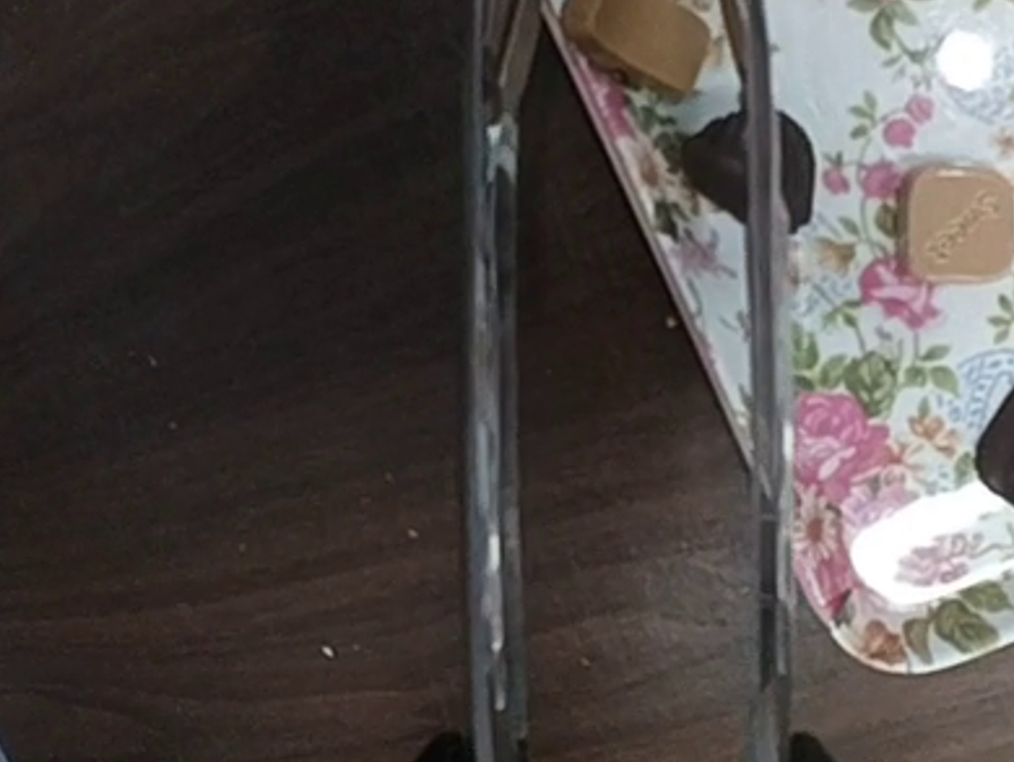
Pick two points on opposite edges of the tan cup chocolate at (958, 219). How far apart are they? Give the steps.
Real size ≈ 2.5 cm
Edges: (958, 167), (958, 282)
Size in the image = 282 - 167 = 115 px
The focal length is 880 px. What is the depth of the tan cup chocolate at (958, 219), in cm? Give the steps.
Distance = focal length · real size / size in the image = 880 · 2.5 / 115 = 19.1 cm
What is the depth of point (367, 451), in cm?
22.9
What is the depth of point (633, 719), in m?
0.224
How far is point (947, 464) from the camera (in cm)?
19.5
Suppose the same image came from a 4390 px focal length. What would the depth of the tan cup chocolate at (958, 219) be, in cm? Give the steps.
Distance = focal length · real size / size in the image = 4390 · 2.5 / 115 = 95.4 cm
